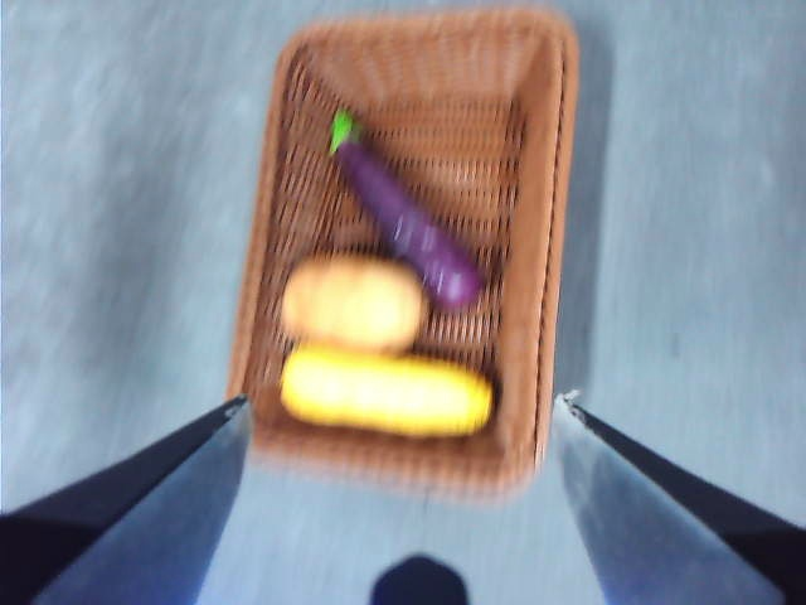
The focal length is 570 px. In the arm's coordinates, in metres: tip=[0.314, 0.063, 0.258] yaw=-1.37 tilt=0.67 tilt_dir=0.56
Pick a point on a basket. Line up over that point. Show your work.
Basket: at (548, 190)
Spot straight below the gripper: (502, 431)
Gap right in the picture ≈ 0.032 m
Gap up in the picture ≈ 0.134 m
Picture right, in the arm's axes = (cos(yaw), sin(yaw)) = (cos(-1.37), sin(-1.37)) = (0.199, -0.980)
Picture up, in the arm's axes = (-sin(yaw), cos(yaw)) = (0.980, 0.199)
Move = gap right · picture right + gap up · picture up = 0.032 · (0.199, -0.980) + 0.134 · (0.980, 0.199) = (0.138, -0.005) m
Goal = tip + move = (0.314, 0.063) + (0.138, -0.005) = (0.452, 0.058) m
Distance to move = √(0.138² + (-0.005)²) = 0.138 m
Lined up before the move (within 0.02 m)? 0.138 ≥ 0.02, so no
